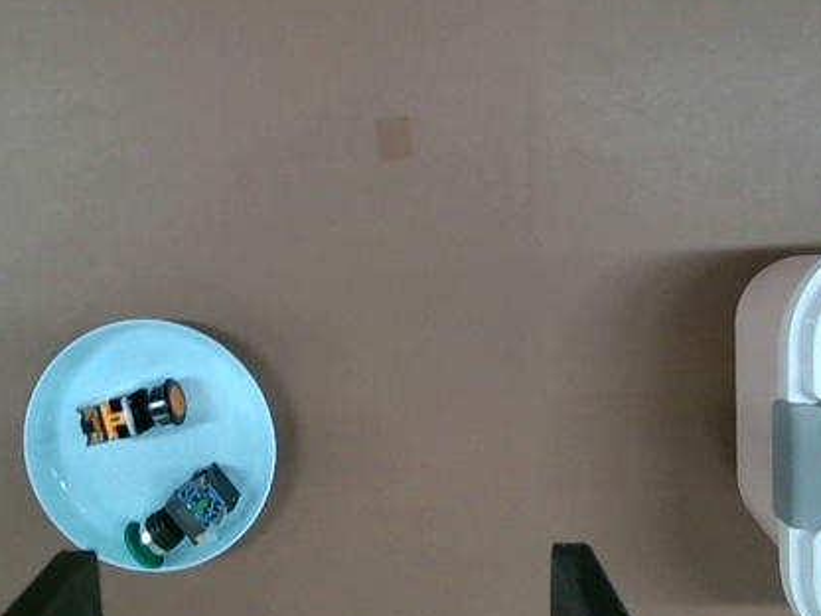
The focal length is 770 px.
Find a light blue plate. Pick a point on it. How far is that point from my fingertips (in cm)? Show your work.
Where the fingertips would meet: pixel (331, 560), depth ≈ 16.4 cm
Light blue plate: pixel (99, 488), depth ≈ 57.0 cm
Forward = object depth - fingertip depth = 57.0 - 16.4 = 40.6 cm
Right of the fingertips ≈ -19.9 cm
Down from the fingertips ≈ 10.0 cm
Distance = sqrt(forward^2 + right^2 + down^2) = sqrt(40.6^2 + (-19.9)^2 + 10.0^2) = 46.3 cm
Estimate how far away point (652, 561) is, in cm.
54.5
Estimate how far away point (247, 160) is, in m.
0.545
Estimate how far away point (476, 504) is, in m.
0.551
